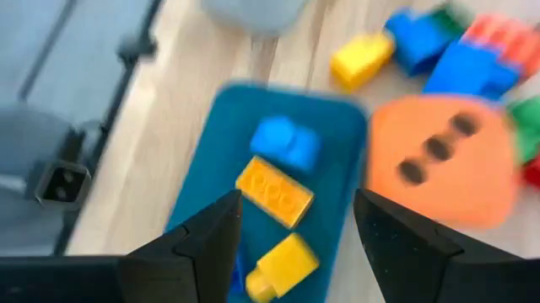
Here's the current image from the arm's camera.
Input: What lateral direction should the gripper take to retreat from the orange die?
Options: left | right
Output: left
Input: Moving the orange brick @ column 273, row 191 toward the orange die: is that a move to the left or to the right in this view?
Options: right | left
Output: right
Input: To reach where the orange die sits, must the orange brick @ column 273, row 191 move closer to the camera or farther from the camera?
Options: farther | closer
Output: closer
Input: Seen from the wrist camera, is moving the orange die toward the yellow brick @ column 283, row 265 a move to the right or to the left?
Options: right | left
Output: left
